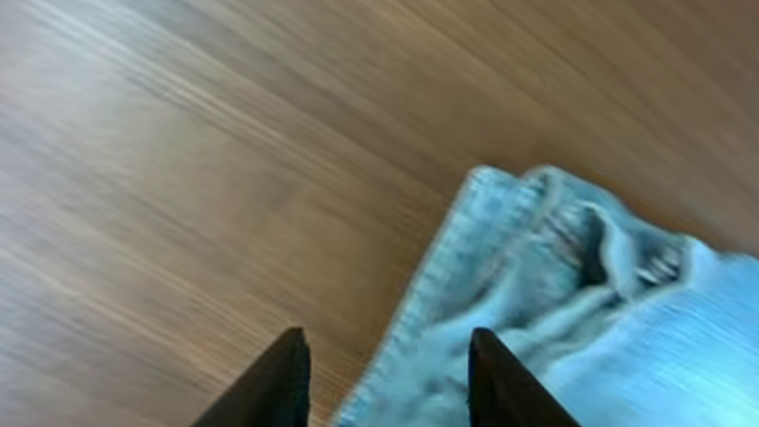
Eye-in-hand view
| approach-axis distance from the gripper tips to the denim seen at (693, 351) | 14.1 cm. |
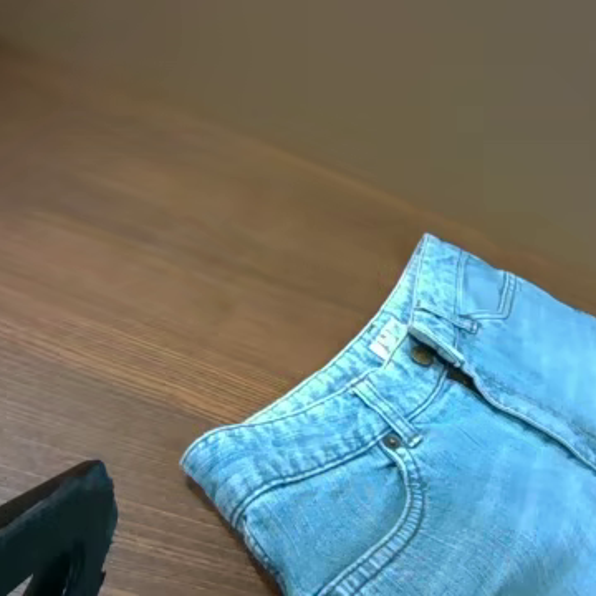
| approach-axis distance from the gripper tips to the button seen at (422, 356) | 23.7 cm. |
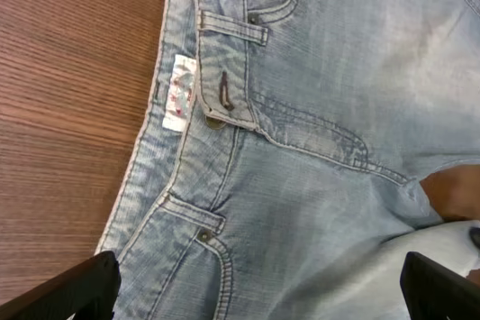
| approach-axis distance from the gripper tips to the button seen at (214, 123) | 13.1 cm. |
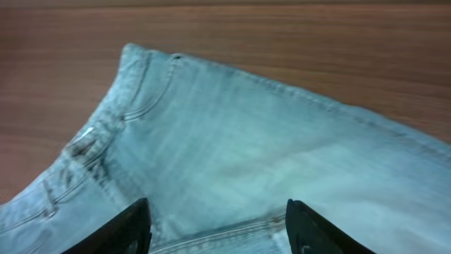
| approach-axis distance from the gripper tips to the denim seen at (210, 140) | 17.8 cm. |
